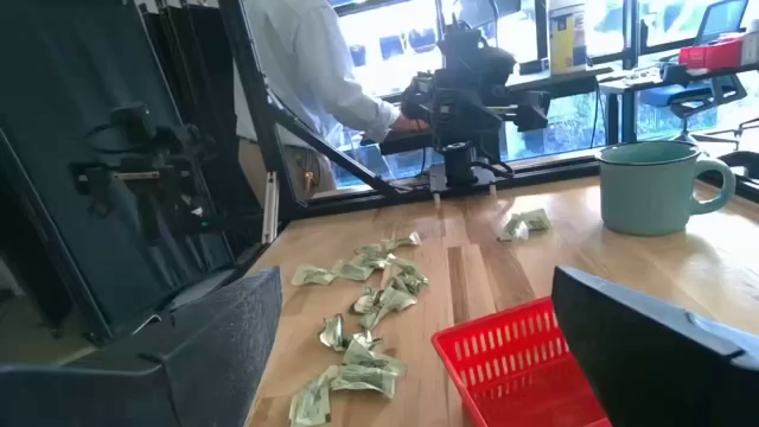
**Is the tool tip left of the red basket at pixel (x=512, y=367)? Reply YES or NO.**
YES

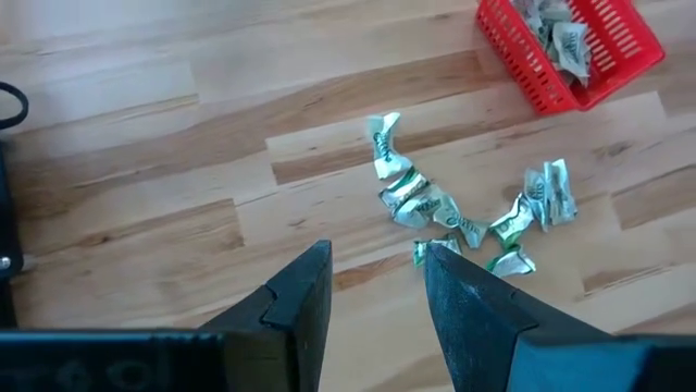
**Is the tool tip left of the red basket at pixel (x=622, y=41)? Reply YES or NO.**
YES

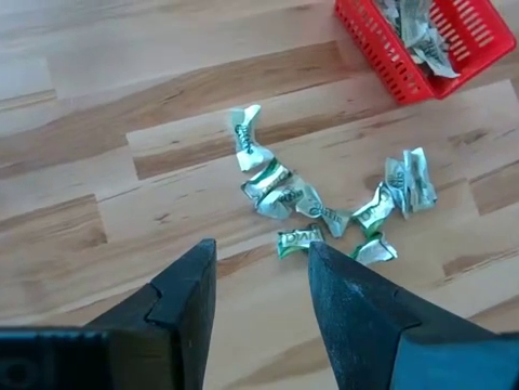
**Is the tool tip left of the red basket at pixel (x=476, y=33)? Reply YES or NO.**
YES

